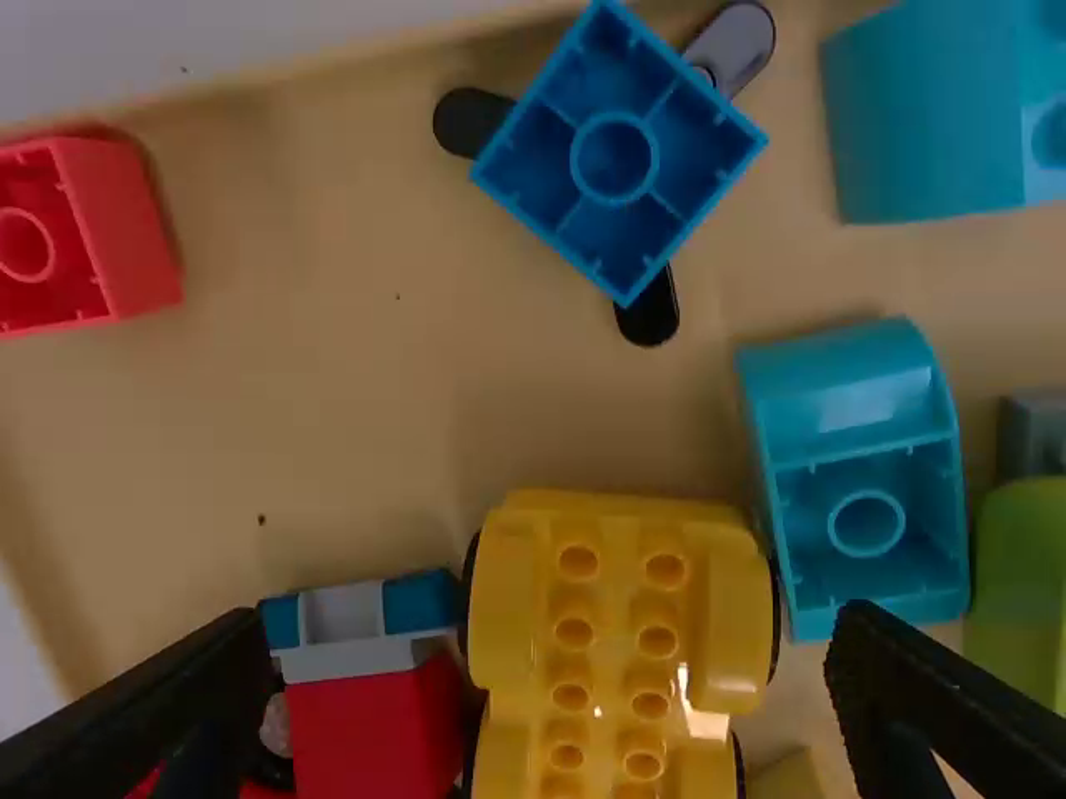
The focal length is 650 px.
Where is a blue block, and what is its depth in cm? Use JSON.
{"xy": [620, 148], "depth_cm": 10.0}
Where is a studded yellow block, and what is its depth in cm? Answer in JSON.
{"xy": [623, 633], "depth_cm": 12.2}
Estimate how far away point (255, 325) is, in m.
0.14
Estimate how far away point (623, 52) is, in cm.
9.7
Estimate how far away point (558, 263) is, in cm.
12.9
